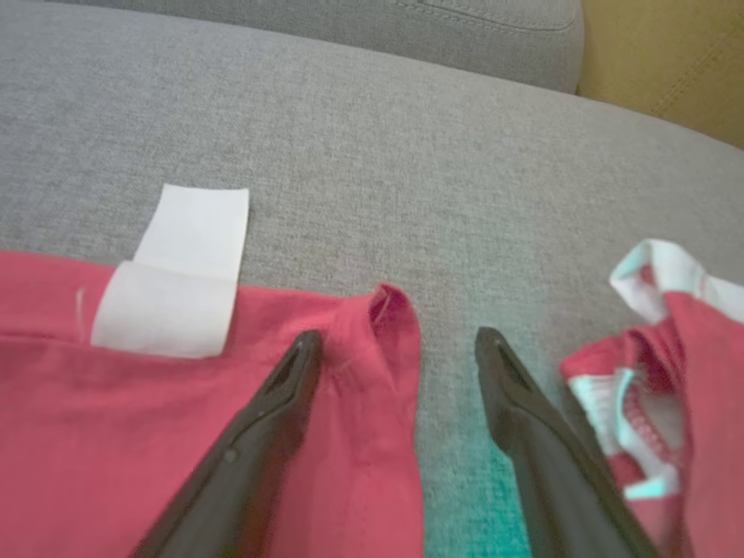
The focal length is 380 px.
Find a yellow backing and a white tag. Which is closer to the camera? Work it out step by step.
Yellow backing: at (732, 78), depth ≈ 28.1 cm
White tag: at (182, 280), depth ≈ 9.7 cm
Compare the depths: 9.7 < 28.1
Closer: white tag
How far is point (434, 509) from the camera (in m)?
0.09
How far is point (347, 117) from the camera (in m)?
0.15
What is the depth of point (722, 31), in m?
0.27
